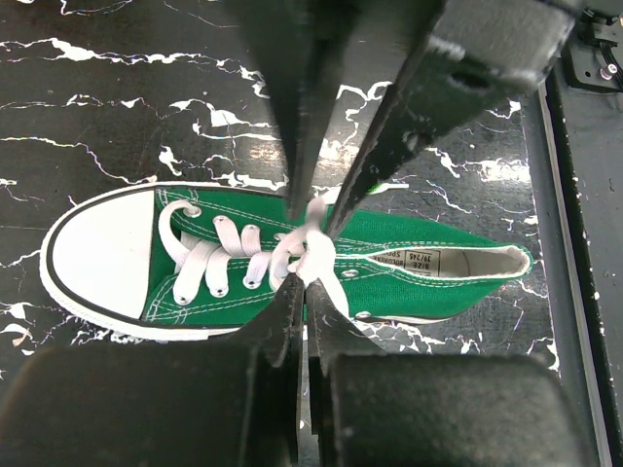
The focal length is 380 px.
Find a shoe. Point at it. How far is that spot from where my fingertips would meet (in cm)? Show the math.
Where the fingertips would meet: at (308, 286), depth ≈ 14.9 cm
Shoe: at (150, 262), depth ≈ 19.5 cm
Forward = object depth − fingertip depth = 19.5 − 14.9 = 4.6 cm
Right of the fingertips ≈ -8.2 cm
Down from the fingertips ≈ -0.6 cm
Total distance = √(forward² + right² + down²) = √(4.6² + (-8.2)² + (-0.6)²) = 9.4 cm
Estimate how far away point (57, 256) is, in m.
0.188
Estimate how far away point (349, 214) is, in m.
0.151
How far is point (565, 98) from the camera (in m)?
0.343
